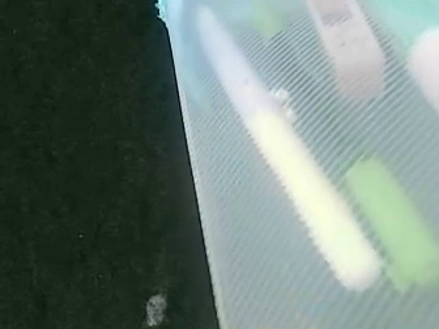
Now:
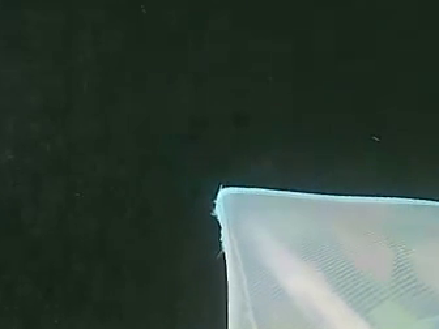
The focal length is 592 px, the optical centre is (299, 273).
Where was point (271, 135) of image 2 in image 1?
out of view
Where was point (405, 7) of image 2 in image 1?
out of view
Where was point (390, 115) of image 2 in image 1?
out of view
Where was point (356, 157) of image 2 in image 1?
out of view
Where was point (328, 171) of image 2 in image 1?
out of view
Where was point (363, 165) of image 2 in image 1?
out of view
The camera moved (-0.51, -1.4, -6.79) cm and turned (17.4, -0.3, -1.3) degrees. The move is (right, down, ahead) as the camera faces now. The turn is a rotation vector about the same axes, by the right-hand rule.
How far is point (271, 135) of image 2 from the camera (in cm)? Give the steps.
Same point in image 1: out of view, so can't triangulate
Estimated depth ≈ 33.0 cm
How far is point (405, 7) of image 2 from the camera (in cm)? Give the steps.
Same point in image 1: out of view, so can't triangulate
Estimated depth ≈ 35.7 cm
